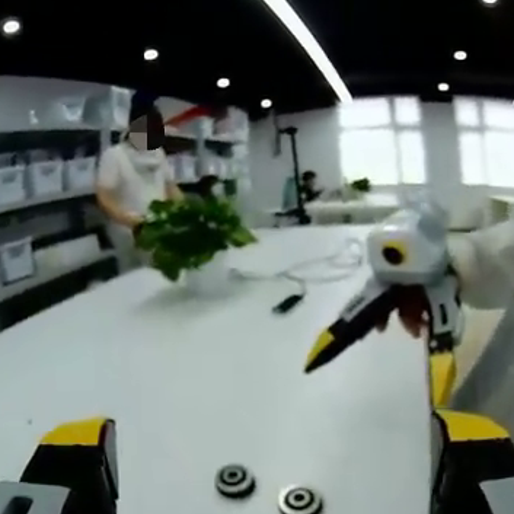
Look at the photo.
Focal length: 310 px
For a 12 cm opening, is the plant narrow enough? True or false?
false

